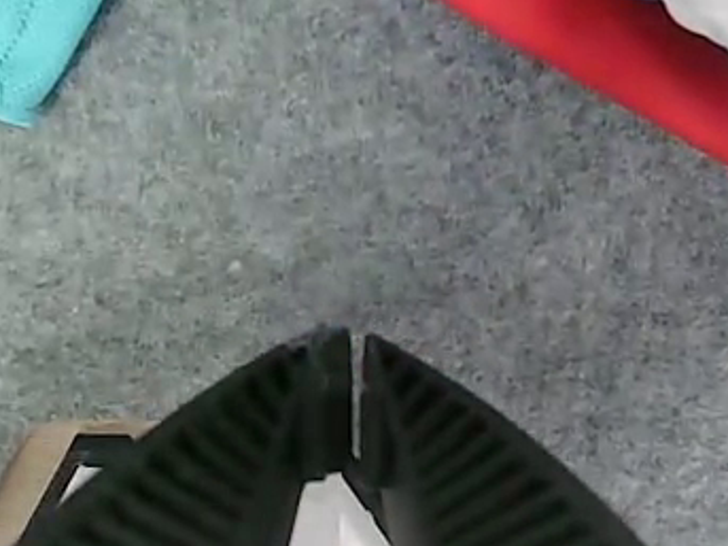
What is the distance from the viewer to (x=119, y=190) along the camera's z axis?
0.718ft

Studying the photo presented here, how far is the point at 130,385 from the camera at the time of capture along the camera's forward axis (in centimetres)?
24.0

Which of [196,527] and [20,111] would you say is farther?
[20,111]

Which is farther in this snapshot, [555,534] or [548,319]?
[548,319]

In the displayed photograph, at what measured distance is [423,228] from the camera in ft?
0.721

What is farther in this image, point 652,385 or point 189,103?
point 652,385

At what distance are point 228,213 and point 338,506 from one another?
0.260 feet

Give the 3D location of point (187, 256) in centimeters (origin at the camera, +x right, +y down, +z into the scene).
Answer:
(-4.1, -0.4, 22.5)

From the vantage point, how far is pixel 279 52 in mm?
203

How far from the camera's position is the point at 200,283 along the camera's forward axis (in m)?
0.228

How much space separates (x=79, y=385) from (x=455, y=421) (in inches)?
5.93

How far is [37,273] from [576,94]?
0.130 meters

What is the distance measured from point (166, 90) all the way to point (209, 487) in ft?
0.415

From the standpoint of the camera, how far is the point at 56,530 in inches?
3.67

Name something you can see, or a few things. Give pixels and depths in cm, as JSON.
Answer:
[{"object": "red shirt", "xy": [612, 52], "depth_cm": 16.9}]

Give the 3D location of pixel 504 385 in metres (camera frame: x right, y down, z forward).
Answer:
(0.035, 0.028, 0.238)

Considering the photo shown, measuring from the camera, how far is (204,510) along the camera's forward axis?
9.8 centimetres

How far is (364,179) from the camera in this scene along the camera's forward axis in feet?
0.706
